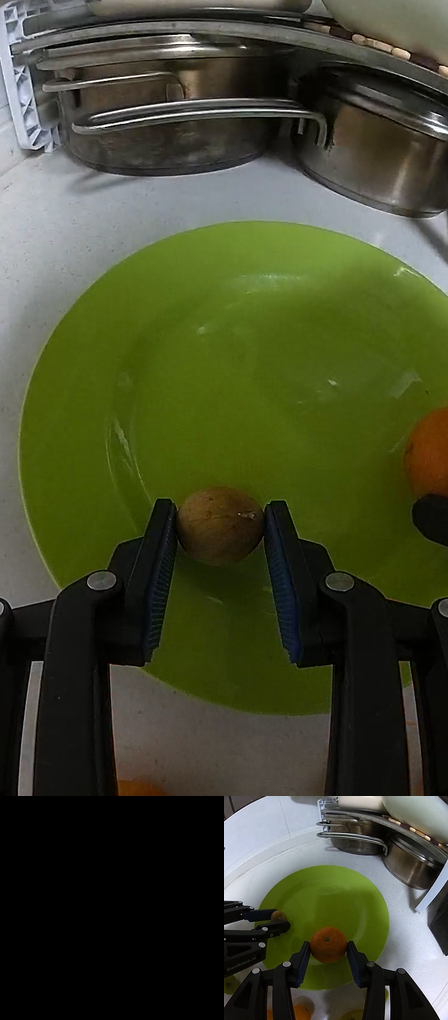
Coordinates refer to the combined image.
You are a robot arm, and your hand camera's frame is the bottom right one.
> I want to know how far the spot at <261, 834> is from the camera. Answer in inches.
9.5 inches
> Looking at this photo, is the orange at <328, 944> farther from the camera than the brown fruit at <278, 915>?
No
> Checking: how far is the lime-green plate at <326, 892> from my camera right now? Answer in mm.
194 millimeters
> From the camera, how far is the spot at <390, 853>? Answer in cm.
19.9 centimeters
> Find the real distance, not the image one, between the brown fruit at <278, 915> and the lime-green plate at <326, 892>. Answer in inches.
3.7 inches
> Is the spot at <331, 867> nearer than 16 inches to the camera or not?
Yes
